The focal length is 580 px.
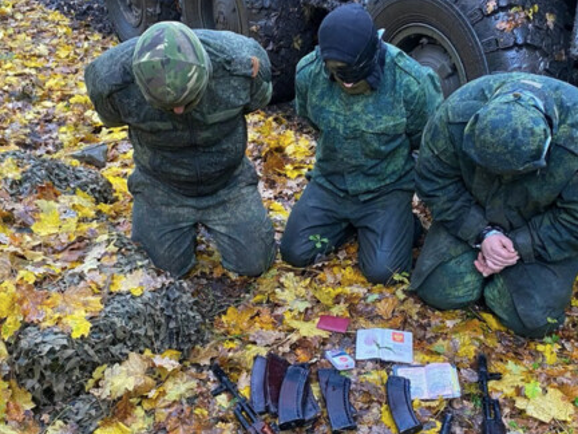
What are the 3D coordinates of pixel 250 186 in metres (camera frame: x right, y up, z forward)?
(-0.25, 0.20, 3.94)

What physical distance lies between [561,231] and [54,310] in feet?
8.73

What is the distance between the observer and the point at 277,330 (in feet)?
11.2

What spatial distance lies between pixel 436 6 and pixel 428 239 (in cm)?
155

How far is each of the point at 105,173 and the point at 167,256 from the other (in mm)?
1413

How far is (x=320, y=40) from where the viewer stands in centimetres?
320

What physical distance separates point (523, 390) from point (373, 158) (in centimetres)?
164

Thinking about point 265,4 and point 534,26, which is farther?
point 265,4

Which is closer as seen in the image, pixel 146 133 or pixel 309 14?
pixel 146 133

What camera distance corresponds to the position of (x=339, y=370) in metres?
3.12

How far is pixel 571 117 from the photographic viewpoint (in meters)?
2.85

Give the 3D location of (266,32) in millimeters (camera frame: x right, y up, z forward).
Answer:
(-192, 1640, 5265)

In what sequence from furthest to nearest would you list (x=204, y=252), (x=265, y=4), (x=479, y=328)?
1. (x=265, y=4)
2. (x=204, y=252)
3. (x=479, y=328)

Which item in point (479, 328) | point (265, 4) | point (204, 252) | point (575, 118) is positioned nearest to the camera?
point (575, 118)

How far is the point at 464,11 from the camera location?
3656 millimetres

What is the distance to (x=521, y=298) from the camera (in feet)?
10.6

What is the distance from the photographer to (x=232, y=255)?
3.85 m

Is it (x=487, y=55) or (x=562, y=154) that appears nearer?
(x=562, y=154)

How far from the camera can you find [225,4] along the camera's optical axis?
18.8 feet

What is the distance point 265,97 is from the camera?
3.57 m

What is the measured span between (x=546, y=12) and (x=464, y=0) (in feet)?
1.65

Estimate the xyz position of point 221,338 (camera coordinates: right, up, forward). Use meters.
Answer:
(-0.39, -0.70, 3.36)

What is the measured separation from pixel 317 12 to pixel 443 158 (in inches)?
109
